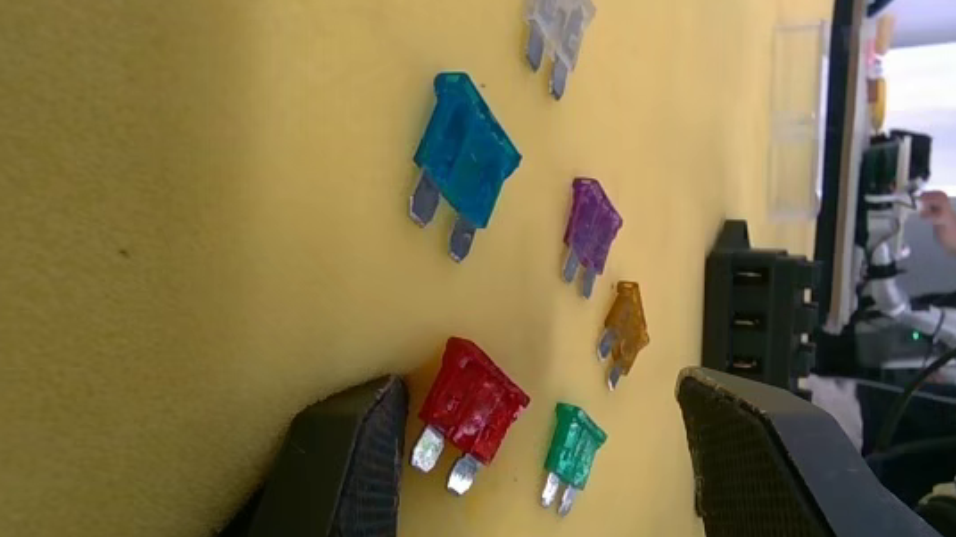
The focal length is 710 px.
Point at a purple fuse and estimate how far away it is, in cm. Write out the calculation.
Position in the image: (593, 223)
Edge pixels: (582, 295), (600, 184)
Size in the image = √((600 − 582)² + (295 − 184)²) = 112 px
Real size ≈ 2.4 cm
Distance from the camera = focal length × real size / size in the image = 710 × 2.4 / 112 = 15.2 cm
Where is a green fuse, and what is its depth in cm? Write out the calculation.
Position in the image: (576, 437)
Edge pixels: (562, 515), (583, 411)
Size in the image = √((583 − 562)² + (515 − 411)²) = 106 px
Real size ≈ 2.3 cm
Distance from the camera = focal length × real size / size in the image = 710 × 2.3 / 106 = 15.4 cm
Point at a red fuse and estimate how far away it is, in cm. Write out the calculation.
Position in the image: (473, 402)
Edge pixels: (423, 470), (493, 364)
Size in the image = √((493 − 423)² + (470 − 364)²) = 127 px
Real size ≈ 1.9 cm
Distance from the camera = focal length × real size / size in the image = 710 × 1.9 / 127 = 10.6 cm
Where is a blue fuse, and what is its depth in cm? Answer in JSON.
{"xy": [466, 156], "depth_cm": 10.0}
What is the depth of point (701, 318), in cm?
25.2
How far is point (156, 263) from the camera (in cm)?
6.5
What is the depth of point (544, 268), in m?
0.135
